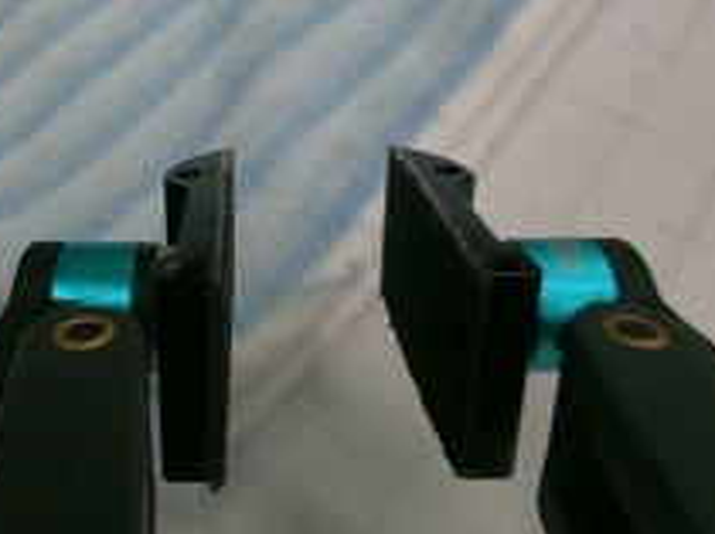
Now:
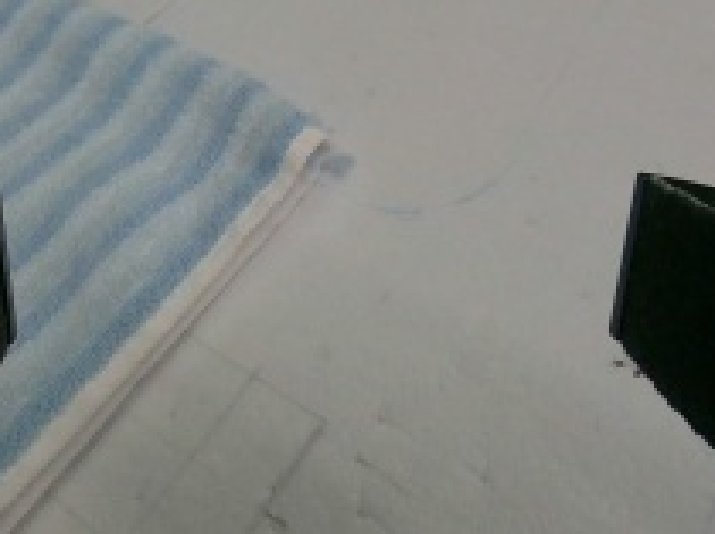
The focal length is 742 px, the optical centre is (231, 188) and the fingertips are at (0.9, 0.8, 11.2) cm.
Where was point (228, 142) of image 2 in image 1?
out of view
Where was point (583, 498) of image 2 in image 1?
out of view
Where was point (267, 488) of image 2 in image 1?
out of view
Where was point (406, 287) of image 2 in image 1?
out of view
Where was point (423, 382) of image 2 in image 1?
out of view
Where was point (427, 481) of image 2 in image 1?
out of view
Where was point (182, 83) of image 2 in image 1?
out of view
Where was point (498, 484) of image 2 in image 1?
out of view
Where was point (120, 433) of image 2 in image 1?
[592, 43]
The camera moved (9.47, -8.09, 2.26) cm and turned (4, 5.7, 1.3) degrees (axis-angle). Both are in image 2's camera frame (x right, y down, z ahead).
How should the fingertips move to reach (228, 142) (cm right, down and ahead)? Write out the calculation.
Same point in image 1: out of view, so can't triangulate
Estimated depth: about 22.5 cm
Right of the camera = (x - centre x) * depth / focal length = (228 - 231) * 22.5 / 742 = -0.1 cm
Down from the camera = (y - centre y) * depth / focal length = (142 - 188) * 22.5 / 742 = -1.4 cm
From the fingertips = (right, down, depth) - fingertips = (-0.1, -1.4, 22.5) - (0.9, 0.8, 11.2) = (-1.0, -2.2, 11.3) cm
Between the fingers? no
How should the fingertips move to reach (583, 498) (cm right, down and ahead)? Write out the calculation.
Same point in image 1: out of view, so can't triangulate
Estimated depth: about 15.2 cm
Right of the camera = (x - centre x) * depth / focal length = (583 - 231) * 15.2 / 742 = 7.2 cm
Down from the camera = (y - centre y) * depth / focal length = (498 - 188) * 15.2 / 742 = 6.4 cm
From the fingertips = (right, down, depth) - fingertips = (7.2, 6.4, 15.2) - (0.9, 0.8, 11.2) = (6.3, 5.6, 4.0) cm
Between the fingers? no
